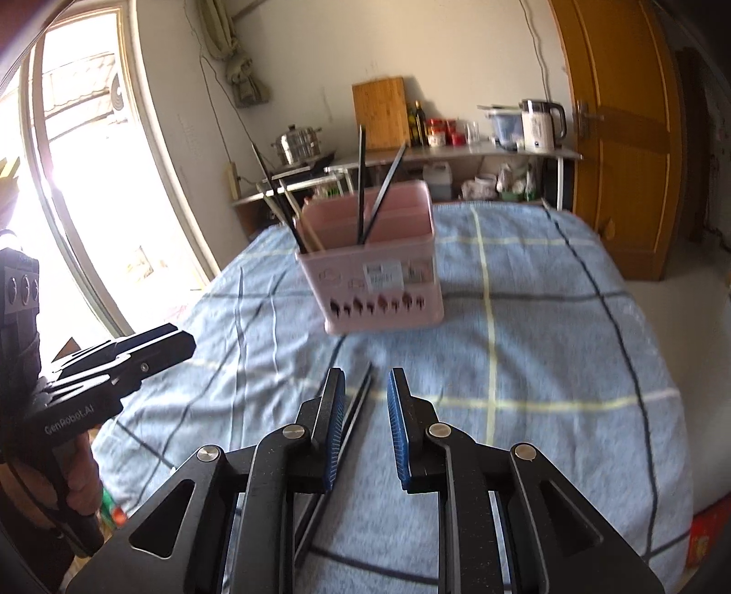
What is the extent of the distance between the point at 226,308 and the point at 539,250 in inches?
21.08

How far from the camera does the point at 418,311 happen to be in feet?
1.031

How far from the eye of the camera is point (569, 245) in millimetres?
371

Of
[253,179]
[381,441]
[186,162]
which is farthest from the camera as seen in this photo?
[253,179]

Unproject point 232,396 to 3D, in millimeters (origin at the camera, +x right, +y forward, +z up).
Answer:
(-156, 296, -106)

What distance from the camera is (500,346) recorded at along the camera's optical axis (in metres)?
0.263

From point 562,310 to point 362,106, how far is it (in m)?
1.576

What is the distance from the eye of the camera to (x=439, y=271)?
15.47 inches

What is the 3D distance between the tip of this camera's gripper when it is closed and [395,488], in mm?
121

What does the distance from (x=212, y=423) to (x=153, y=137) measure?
60.13 inches

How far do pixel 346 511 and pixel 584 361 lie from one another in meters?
0.260

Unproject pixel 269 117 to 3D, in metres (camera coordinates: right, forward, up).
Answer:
(-0.633, 1.498, 1.269)

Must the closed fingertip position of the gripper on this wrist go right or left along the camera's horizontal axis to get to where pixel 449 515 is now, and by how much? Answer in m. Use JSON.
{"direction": "right", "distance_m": 0.018}

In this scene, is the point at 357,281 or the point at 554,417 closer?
the point at 554,417

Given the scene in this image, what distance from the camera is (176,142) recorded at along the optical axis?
1.032 m

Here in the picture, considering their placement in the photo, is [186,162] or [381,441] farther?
[186,162]

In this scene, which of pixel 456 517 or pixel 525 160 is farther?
pixel 525 160

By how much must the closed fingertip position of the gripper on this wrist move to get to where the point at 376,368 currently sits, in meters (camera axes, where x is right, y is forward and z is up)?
(0.012, 0.157, -0.027)

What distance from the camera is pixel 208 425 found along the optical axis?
267 mm

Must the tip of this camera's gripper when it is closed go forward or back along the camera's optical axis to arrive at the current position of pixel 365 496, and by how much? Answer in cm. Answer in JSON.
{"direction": "forward", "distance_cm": 5.7}

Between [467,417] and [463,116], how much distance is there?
160.1 cm

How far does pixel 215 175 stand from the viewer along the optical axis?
1.314 metres

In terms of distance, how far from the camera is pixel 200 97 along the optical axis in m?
1.056

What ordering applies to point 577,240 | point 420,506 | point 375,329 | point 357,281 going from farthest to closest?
point 577,240 → point 375,329 → point 357,281 → point 420,506

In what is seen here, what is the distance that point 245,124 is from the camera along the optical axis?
4.730 ft

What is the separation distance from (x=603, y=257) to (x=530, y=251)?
0.138 metres

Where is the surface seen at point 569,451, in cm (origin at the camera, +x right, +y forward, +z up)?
(16.8, 16.0, -11.8)
